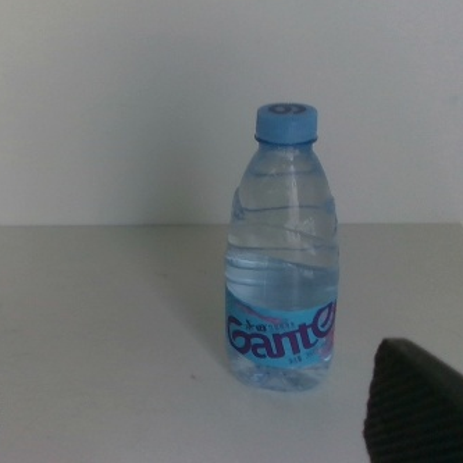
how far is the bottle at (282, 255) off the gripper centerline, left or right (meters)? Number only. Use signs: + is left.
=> -0.064
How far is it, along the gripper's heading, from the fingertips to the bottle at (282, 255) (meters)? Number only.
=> 0.207
